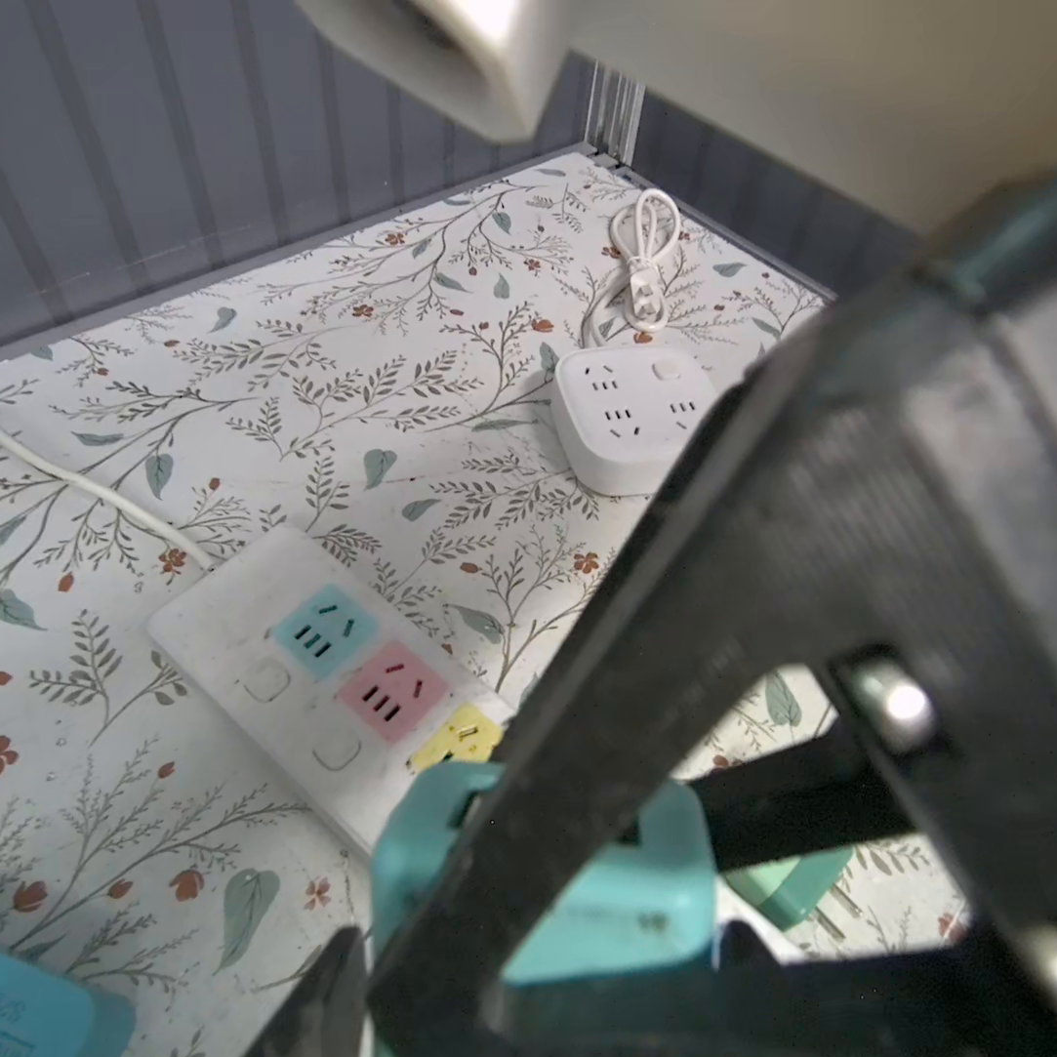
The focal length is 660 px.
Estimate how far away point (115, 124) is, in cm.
40.9
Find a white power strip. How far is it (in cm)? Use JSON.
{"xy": [346, 693], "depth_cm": 27.3}
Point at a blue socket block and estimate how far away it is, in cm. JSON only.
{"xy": [327, 628], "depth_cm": 28.9}
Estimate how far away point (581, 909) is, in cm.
7.0
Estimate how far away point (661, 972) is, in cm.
6.9
